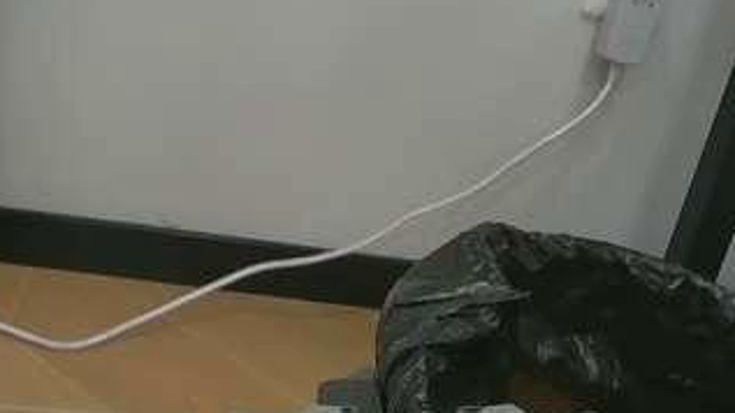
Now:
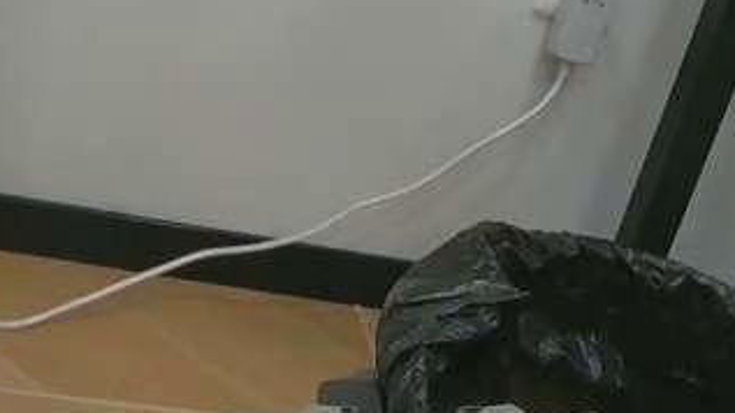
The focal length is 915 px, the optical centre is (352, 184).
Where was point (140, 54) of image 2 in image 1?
[190, 72]
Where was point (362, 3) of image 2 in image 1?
[409, 13]
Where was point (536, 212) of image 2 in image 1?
[589, 214]
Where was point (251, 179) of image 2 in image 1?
[303, 192]
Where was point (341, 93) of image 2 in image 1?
[391, 103]
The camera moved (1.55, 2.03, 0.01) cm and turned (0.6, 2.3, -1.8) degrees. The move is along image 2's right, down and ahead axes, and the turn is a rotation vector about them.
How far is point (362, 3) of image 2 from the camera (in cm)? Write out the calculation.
Same point in image 1: (409, 13)
Lens distortion: small
Without the rotation = (409, 13) rotated by (-0.6, -2.3, 1.8) degrees = (377, 24)
Parallax in y = 24 − 3 = 21 px
Pixels from centre = 24 − 184 = -160 px
Depth = (focal length × move down − pixels from centre × move ahead) / parallax = (915 × 2.03 − (-160) × 0.01) / 21 = (1857.45 − (-1.6)) / 21 = 1859.05 / 21 = 88.5 cm
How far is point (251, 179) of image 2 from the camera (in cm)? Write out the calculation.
Same point in image 1: (303, 192)
Lens distortion: small
Without the rotation = (303, 192) rotated by (-0.6, -2.3, 1.8) degrees = (266, 199)
Parallax in y = 199 − 179 = 20 px
Pixels from centre = 199 − 184 = 15 px
Depth = (focal length × move down − pixels from centre × move ahead) / parallax = (915 × 2.03 − 15 × 0.01) / 20 = (1857.45 − 0.15) / 20 = 1857.3 / 20 = 92.9 cm
